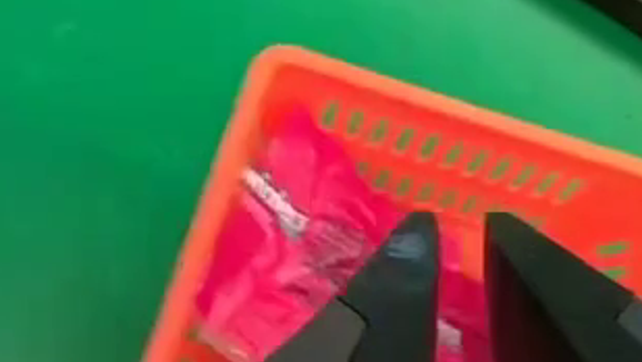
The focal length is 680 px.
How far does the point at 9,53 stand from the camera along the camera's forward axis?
0.222 m

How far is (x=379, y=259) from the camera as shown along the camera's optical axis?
0.087 meters

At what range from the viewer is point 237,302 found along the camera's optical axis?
6.49 inches

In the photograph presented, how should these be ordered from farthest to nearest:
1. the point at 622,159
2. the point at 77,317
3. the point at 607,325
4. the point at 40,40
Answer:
1. the point at 40,40
2. the point at 77,317
3. the point at 622,159
4. the point at 607,325

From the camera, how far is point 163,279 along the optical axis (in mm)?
207

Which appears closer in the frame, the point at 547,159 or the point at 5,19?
the point at 547,159

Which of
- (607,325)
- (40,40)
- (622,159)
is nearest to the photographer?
(607,325)

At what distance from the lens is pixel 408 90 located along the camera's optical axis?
0.570ft

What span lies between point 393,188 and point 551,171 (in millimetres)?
45

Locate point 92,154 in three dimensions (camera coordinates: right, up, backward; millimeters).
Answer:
(-68, 8, -216)

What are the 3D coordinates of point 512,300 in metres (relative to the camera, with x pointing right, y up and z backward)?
(0.025, -0.016, -0.087)

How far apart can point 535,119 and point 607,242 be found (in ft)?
0.226

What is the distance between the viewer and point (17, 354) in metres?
0.197

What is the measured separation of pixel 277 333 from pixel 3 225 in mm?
92

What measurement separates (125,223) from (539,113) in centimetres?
14.5

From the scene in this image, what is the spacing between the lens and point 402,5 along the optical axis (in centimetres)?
24.5

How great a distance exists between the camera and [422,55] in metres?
0.240

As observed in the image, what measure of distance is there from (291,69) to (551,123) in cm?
11.6

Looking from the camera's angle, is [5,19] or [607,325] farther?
[5,19]

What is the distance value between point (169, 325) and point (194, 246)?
0.017 m

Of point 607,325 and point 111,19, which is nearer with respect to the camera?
point 607,325

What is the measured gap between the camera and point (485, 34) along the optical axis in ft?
0.808

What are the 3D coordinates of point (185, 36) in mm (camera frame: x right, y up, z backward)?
(-44, 49, -231)
